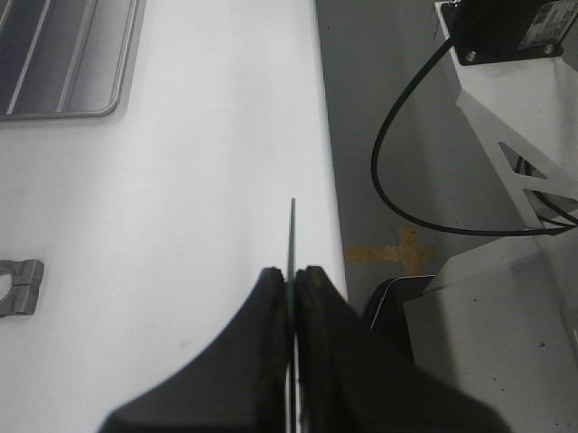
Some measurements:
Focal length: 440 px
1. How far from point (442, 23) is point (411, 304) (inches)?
Best guess: 22 inches.
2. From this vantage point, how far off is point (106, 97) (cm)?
Maybe 40 centimetres.
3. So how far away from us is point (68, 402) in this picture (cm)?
Roughly 28 centimetres from the viewpoint.
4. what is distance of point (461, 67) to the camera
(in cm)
I'd say 38 centimetres.
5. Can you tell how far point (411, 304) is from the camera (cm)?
The depth is 82 centimetres.
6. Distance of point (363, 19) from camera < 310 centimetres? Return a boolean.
True
